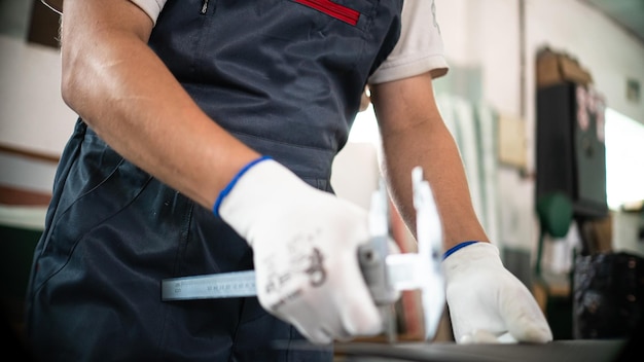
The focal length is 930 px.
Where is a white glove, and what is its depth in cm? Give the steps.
Location: (303, 252)
Opposite edges: (250, 166), (355, 334)
Span in pixels = sqrt((355 - 250)^2 + (334 - 166)^2) = 198 px
True span: about 15.4 cm
Depth = focal length * true span / span in pixels = 930 * 15.4 / 198 = 72.3 cm
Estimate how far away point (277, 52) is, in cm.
93.7
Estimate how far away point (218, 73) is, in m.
0.902
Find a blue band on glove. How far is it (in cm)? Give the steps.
Location: (235, 182)
Opposite edges: (212, 211), (261, 156)
Span in pixels = sqrt((261 - 212)^2 + (211 - 156)^2) = 74 px
True span: about 6.1 cm
Depth = focal length * true span / span in pixels = 930 * 6.1 / 74 = 76.7 cm
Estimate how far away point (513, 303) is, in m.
0.883
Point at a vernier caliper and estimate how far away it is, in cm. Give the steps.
Location: (369, 259)
Opposite edges: (162, 294), (441, 249)
Span in pixels = sqrt((441 - 162)^2 + (294 - 249)^2) = 283 px
True span: about 21.9 cm
Depth = focal length * true span / span in pixels = 930 * 21.9 / 283 = 72.0 cm
